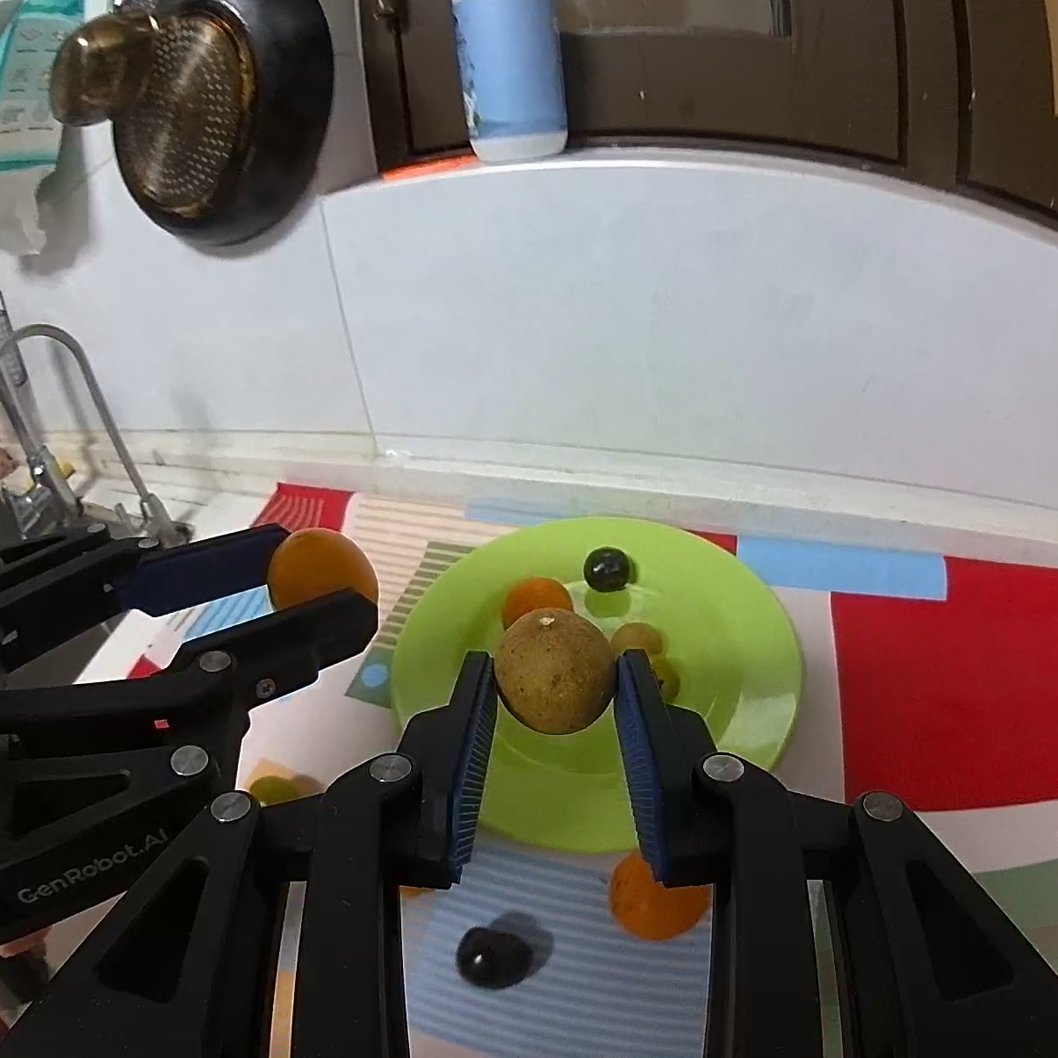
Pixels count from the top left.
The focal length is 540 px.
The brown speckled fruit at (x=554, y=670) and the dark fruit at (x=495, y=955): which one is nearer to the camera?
Should be the brown speckled fruit.

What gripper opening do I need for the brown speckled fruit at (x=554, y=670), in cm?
Roughly 2.6cm.

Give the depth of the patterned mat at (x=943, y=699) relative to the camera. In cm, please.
That's 24.4cm.

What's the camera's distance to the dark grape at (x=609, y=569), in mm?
Estimated at 320mm.

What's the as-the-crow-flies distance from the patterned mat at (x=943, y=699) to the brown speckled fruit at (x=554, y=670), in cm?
Roughly 27.6cm.

